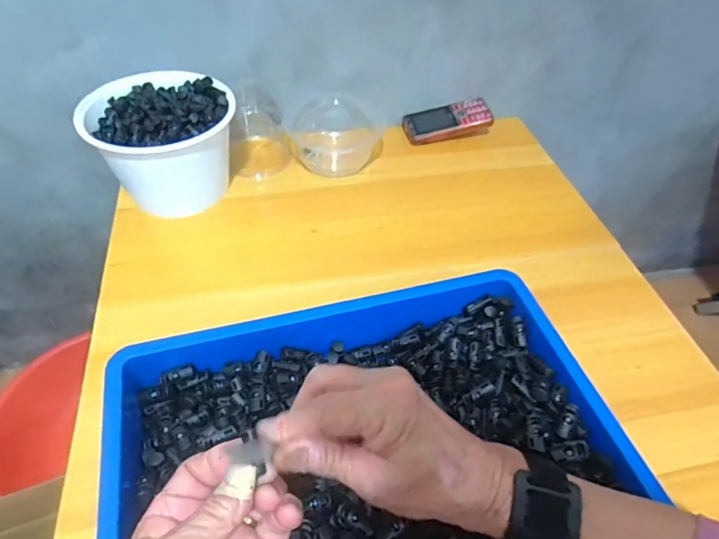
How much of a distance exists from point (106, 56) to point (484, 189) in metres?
0.50

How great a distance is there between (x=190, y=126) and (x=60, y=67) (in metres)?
0.20

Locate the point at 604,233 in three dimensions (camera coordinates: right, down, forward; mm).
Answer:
(306, -45, 590)

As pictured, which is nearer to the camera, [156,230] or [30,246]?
[156,230]

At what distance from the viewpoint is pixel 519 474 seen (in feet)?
0.90

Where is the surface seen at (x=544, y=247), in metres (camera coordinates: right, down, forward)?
(0.231, -0.028, 0.590)

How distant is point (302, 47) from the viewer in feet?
2.00

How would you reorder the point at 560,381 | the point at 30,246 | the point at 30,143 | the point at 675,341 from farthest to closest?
the point at 30,246
the point at 30,143
the point at 675,341
the point at 560,381

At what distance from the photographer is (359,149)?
2.271 feet

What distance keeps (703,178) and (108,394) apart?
1217mm

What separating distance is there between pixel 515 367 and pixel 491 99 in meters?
0.48

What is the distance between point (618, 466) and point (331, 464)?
0.720 ft

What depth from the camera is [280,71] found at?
0.62m

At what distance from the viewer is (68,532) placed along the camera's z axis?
353 mm

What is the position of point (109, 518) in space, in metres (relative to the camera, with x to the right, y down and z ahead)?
(-0.158, 0.158, 0.299)

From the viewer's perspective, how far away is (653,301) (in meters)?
0.52

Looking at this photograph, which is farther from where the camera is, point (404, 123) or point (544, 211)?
point (404, 123)

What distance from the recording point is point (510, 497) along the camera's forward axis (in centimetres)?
26.4

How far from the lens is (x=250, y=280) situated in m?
0.57

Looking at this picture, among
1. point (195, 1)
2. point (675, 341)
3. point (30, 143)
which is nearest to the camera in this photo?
point (675, 341)

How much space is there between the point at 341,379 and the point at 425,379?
0.522ft

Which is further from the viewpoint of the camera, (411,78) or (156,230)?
(411,78)

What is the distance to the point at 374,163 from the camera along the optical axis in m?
0.67
